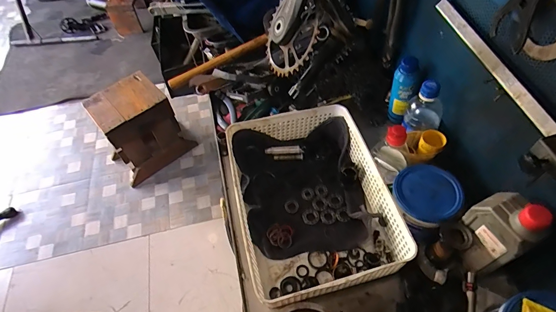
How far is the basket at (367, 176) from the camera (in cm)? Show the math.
Endpoints: (288, 112), (339, 290)
True size ≈ 32.9 cm
Apparent size = sqrt((339 - 288)^2 + (290 - 112)^2) = 185 px
Focal length ≈ 330 px
Depth = focal length * true size / apparent size = 330 * 32.9 / 185 = 58.7 cm
